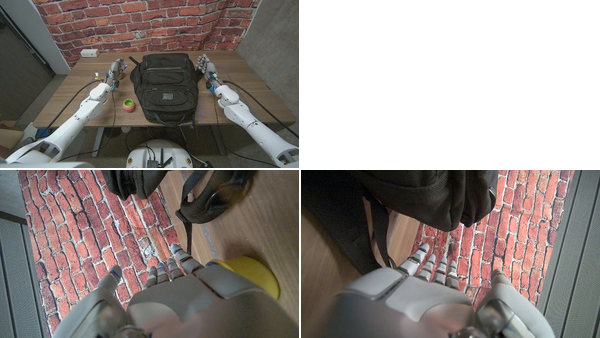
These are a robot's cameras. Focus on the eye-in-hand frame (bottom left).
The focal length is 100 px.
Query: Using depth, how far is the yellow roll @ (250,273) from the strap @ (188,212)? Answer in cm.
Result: roughly 13 centimetres
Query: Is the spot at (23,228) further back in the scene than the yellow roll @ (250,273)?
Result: yes
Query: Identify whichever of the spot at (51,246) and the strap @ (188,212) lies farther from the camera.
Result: the spot at (51,246)
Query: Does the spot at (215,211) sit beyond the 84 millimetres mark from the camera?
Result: yes
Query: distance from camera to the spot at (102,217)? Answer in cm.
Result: roughly 59 centimetres
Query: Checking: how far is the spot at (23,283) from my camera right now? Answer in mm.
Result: roughly 1133 millimetres
